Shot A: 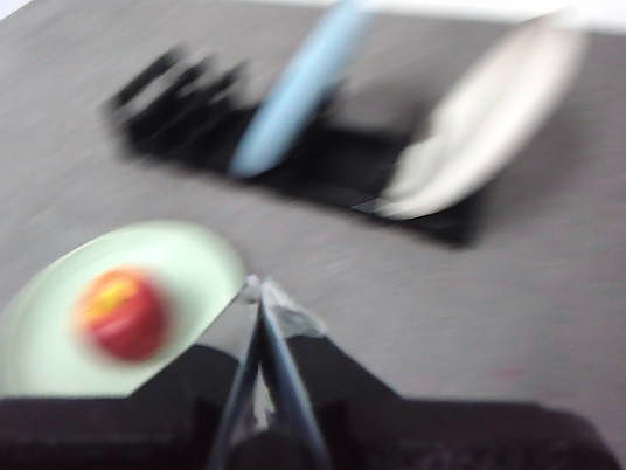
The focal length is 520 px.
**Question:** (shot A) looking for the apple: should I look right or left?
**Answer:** left

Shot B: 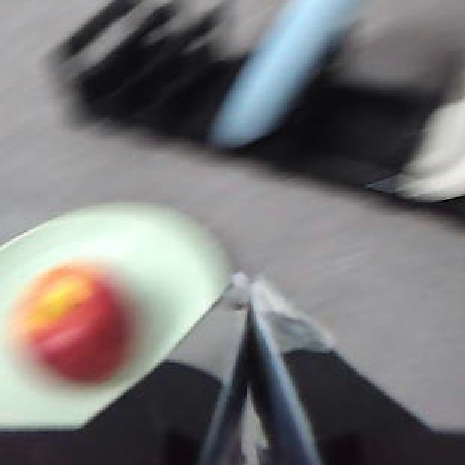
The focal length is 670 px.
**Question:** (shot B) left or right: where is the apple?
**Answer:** left

